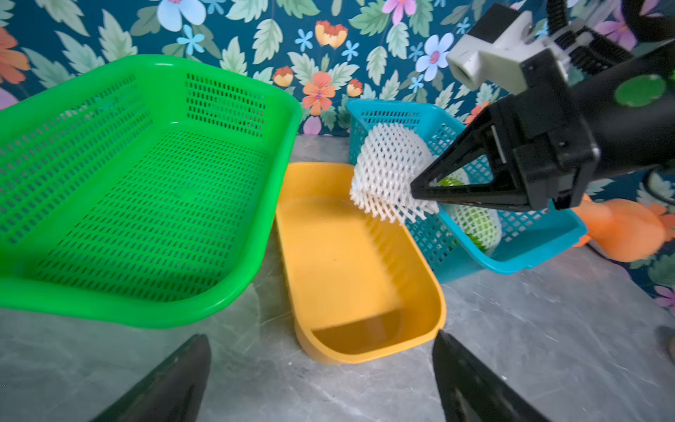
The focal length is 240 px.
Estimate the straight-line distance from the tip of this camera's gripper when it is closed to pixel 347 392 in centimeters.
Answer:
17.9

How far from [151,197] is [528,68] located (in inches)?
15.63

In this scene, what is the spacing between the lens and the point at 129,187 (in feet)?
1.040

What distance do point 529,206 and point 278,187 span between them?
0.673 ft

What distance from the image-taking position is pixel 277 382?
0.729 feet

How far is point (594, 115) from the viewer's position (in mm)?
123

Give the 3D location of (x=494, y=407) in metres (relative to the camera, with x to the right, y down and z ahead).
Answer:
(0.044, 0.048, 0.061)

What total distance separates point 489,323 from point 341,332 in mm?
221

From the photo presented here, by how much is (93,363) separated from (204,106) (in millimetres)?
365

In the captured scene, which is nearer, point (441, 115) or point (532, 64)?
point (532, 64)

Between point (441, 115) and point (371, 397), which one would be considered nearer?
point (371, 397)

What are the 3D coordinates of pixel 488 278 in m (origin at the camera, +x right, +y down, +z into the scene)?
(0.264, 0.101, 0.382)

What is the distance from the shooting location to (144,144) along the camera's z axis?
1.208ft

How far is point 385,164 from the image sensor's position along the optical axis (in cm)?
22.2

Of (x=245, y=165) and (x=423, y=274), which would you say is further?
(x=245, y=165)

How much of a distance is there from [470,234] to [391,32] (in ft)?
1.255

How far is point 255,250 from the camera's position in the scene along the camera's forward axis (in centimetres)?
19.5

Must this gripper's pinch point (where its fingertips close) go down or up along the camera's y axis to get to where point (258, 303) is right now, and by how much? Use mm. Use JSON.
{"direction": "down", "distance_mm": 45}

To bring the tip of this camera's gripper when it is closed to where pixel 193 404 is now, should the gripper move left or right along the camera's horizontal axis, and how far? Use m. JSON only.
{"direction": "left", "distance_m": 0.046}

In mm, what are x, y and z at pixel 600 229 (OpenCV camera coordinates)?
(561, 33, 481)

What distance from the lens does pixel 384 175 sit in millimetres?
219

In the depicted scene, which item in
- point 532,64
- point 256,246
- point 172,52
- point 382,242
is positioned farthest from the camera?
point 172,52

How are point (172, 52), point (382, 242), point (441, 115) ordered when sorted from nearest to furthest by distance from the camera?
point (382, 242) → point (172, 52) → point (441, 115)

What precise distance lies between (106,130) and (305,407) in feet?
1.298

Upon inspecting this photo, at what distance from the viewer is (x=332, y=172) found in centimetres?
36.3

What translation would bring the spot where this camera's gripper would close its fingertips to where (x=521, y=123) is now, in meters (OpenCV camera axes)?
(0.104, -0.095, 0.030)

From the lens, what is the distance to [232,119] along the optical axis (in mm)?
426
